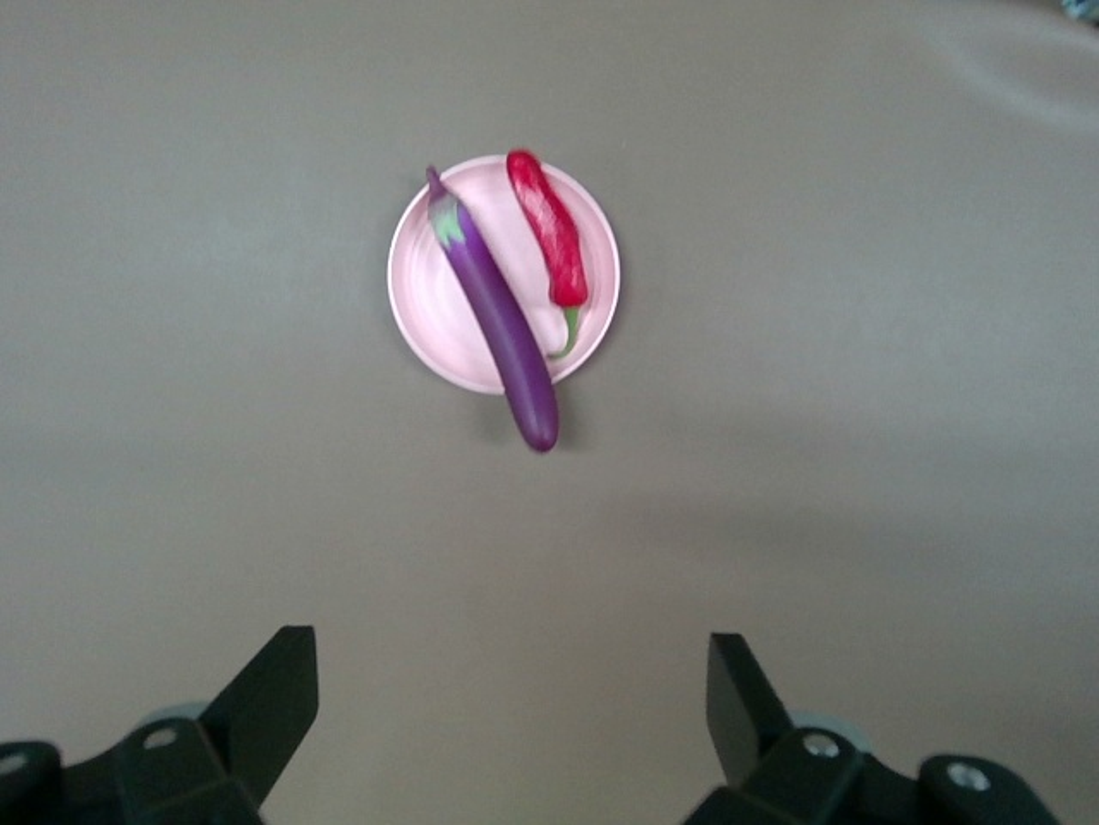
Starting a slow downward pan at the top of the picture, which would a viewer see before the other: the purple eggplant or the red chili pepper at (552, 222)? the red chili pepper
Once the picture is rotated 180 degrees, which would have the smaller top-origin y pixel value, the purple eggplant or the red chili pepper at (552, 222)? the purple eggplant
